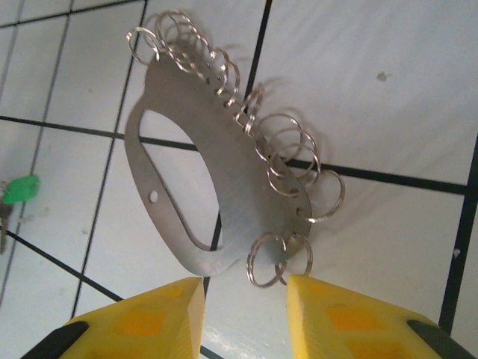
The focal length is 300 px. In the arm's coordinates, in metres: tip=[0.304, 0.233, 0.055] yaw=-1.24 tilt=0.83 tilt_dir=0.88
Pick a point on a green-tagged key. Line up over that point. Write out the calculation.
Green-tagged key: pixel (22, 190)
Going straight down, the gripper lands at: (294, 278)
Offset right in the image ~ -0.232 m
Offset up in the image ~ 0.065 m
Image right, in the arm's axes = (cos(yaw), sin(yaw)) = (cos(-1.24), sin(-1.24)) = (0.325, -0.946)
Image up, in the arm's axes = (-sin(yaw), cos(yaw)) = (0.946, 0.325)
Move = offset right * image right + offset up * image up = -0.232 * (0.325, -0.946) + 0.065 * (0.946, 0.325) = (-0.014, 0.241) m
Goal = tip + move = (0.304, 0.233) + (-0.014, 0.241) = (0.290, 0.474) m
Distance to move = sqrt((-0.014)**2 + 0.241**2) = 0.241 m
Lined up already (within 0.02 m)? 0.241 >= 0.02, so no
